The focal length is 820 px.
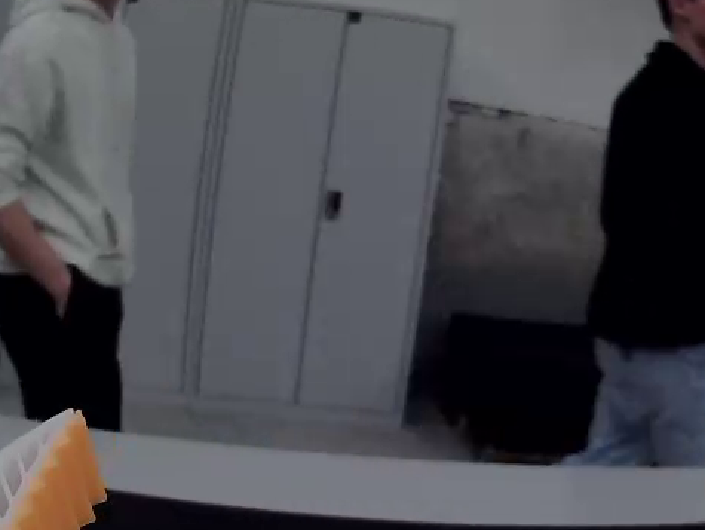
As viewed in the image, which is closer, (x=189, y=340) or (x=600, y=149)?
(x=189, y=340)

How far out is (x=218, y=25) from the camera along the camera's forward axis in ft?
10.613

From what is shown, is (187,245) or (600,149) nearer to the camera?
(187,245)

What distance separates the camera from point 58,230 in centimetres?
143.8

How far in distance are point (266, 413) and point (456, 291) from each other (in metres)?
1.195

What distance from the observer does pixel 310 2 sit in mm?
3237

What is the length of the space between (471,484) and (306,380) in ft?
7.485

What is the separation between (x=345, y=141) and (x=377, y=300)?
0.659 metres

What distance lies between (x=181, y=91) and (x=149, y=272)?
0.765m

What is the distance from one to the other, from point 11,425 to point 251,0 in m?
2.501

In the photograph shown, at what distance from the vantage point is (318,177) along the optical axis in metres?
3.291

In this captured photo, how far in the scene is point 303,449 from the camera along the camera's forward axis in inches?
123.11

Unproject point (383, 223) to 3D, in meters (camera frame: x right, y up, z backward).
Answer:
(0.125, 0.167, -3.307)

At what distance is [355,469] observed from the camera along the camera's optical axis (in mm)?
1140

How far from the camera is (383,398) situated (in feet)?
11.109

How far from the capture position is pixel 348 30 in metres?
3.233

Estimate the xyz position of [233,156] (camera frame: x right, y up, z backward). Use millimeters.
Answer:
(-488, 443, -3281)

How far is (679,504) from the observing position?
1.090 m

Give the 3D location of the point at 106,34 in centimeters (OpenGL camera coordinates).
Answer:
(-48.9, 45.2, -146.7)

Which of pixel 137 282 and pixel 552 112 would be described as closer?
pixel 137 282

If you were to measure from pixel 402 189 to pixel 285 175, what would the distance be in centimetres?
47.7
